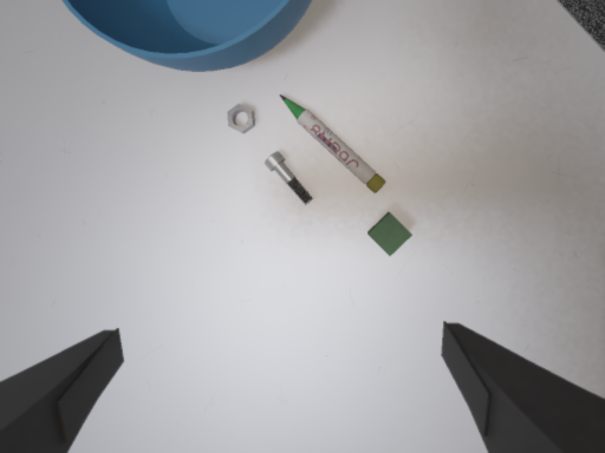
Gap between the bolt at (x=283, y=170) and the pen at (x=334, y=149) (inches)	0.8
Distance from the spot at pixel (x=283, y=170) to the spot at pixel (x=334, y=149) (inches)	1.4
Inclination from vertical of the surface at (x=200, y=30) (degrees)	90
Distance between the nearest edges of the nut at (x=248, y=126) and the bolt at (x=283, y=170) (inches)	0.9
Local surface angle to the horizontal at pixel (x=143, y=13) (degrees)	55
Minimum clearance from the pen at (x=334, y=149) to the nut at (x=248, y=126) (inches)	0.8
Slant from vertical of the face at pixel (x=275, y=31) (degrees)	4
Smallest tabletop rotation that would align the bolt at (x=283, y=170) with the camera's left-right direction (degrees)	49
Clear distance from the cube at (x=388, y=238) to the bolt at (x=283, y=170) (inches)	1.6
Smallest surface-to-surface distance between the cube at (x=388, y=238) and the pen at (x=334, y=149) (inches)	0.6
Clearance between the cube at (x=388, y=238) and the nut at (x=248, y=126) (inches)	4.0
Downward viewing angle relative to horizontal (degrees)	81
